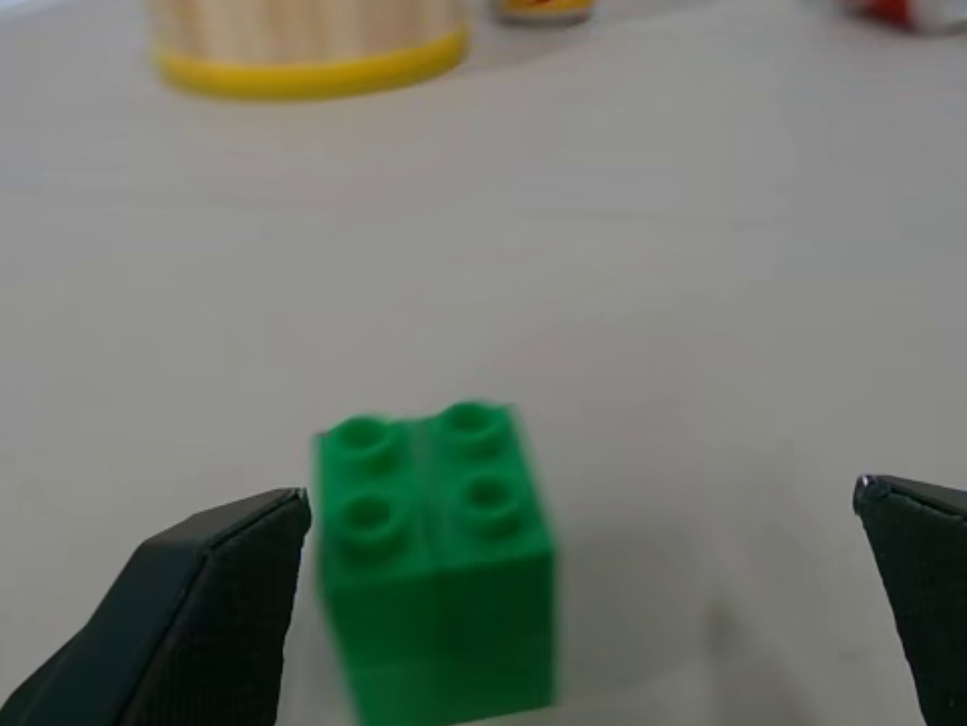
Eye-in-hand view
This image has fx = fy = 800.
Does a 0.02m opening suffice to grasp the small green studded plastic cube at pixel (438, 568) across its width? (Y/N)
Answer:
N
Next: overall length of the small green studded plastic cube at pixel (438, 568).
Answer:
0.049m
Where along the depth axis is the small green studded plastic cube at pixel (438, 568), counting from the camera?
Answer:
0.106m
